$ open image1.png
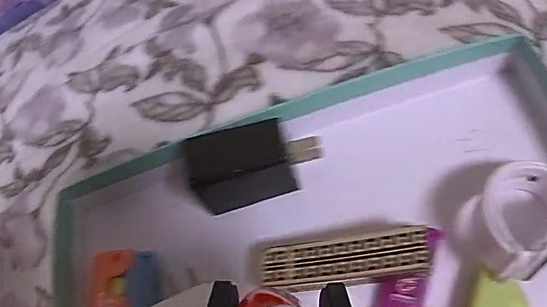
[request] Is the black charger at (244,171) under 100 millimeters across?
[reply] yes
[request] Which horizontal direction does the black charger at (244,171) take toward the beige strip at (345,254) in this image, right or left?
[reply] right
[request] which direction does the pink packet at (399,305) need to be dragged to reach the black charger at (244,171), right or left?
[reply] left
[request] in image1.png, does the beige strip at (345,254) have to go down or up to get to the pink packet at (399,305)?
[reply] down
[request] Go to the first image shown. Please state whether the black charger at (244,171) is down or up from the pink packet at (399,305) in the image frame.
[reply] up
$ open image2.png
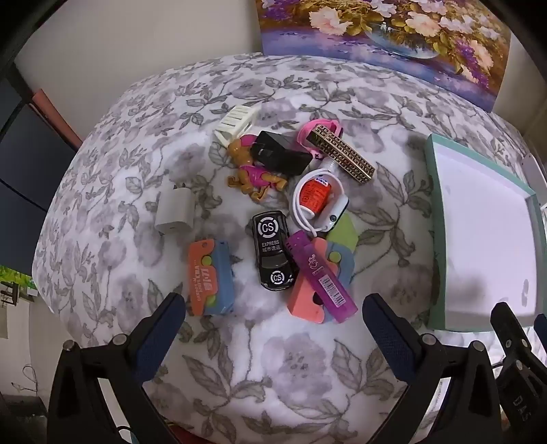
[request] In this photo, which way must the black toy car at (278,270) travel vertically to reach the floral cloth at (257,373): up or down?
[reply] down
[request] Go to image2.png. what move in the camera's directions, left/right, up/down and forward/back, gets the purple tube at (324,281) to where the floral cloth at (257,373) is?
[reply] 53 millimeters left / 91 millimeters down / 8 millimeters forward
